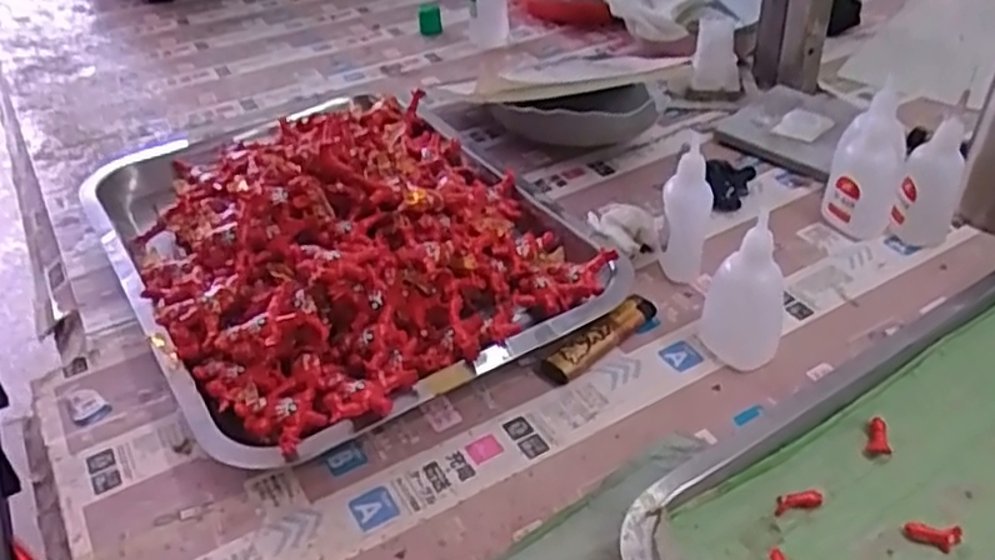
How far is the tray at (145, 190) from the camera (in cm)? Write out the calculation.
Edge pixels: (213, 458), (629, 259)
Real size ≈ 29.9 cm
Size in pixels = √((629 - 213)² + (458 - 259)²) = 461 px
Focal length ≈ 820 px
Distance from the camera = focal length · real size / size in pixels = 820 · 29.9 / 461 = 53.2 cm
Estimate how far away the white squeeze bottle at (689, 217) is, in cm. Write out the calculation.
Edge pixels: (693, 132), (684, 283)
Real size ≈ 9.1 cm
Size in pixels = √((693 - 684)² + (283 - 132)²) = 151 px
Distance from the camera = focal length · real size / size in pixels = 820 · 9.1 / 151 = 49.4 cm
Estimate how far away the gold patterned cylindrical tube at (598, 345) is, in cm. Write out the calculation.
Edge pixels: (544, 378), (650, 300)
Real size ≈ 7.5 cm
Size in pixels = √((650 - 544)² + (378 - 300)²) = 132 px
Distance from the camera = focal length · real size / size in pixels = 820 · 7.5 / 132 = 46.6 cm
